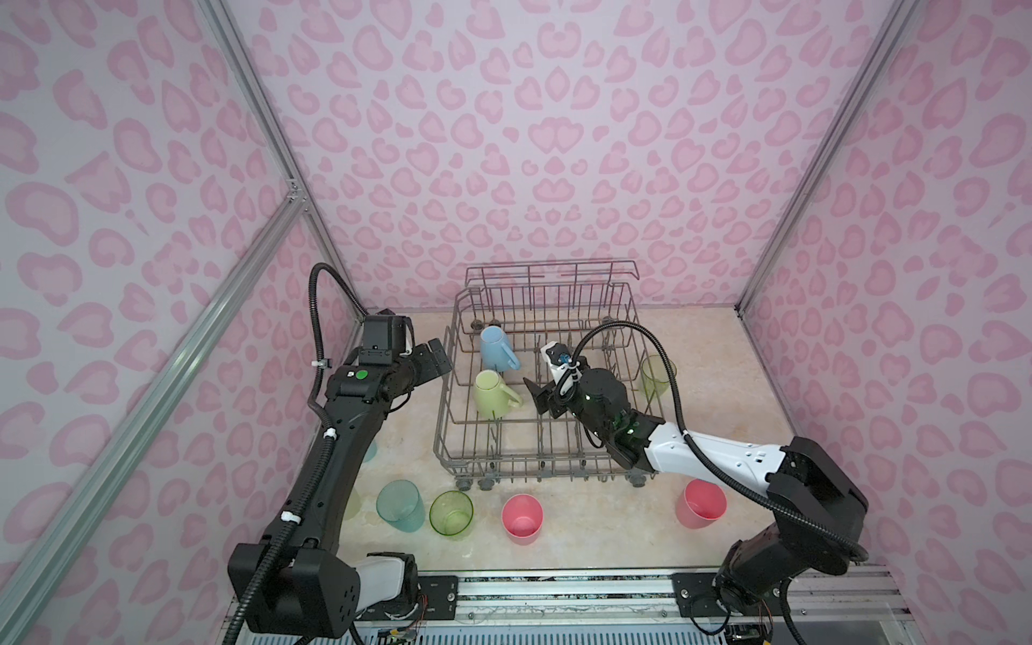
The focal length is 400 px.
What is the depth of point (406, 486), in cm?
78.0
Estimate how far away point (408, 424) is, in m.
0.993
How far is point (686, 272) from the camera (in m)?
1.170
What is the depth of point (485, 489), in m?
0.874
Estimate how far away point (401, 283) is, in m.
1.189
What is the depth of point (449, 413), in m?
0.904
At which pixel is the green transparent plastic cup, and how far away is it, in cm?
(451, 512), 84.6 cm
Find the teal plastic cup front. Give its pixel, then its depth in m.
(400, 503), 0.757 m
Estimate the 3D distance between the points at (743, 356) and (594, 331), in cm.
68.2
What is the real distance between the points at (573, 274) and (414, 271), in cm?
46.5
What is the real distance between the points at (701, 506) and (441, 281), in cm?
88.4
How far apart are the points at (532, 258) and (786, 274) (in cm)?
68.4
